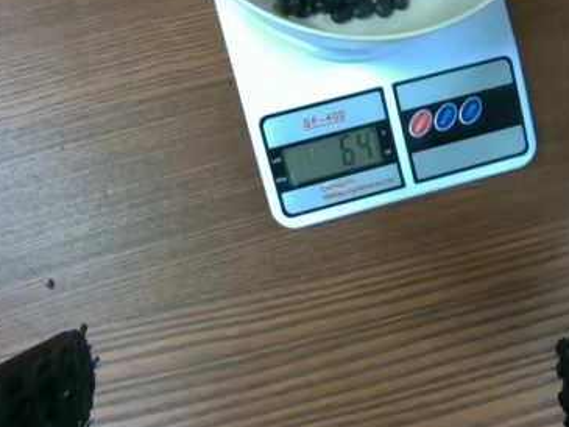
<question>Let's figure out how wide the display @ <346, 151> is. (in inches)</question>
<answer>0.8in</answer>
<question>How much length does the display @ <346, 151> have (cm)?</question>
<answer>5.0cm</answer>
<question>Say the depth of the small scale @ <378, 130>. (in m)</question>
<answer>0.272m</answer>
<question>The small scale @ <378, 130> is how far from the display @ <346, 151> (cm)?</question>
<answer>2.0cm</answer>
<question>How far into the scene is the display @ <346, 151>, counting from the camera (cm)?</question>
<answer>27.1cm</answer>
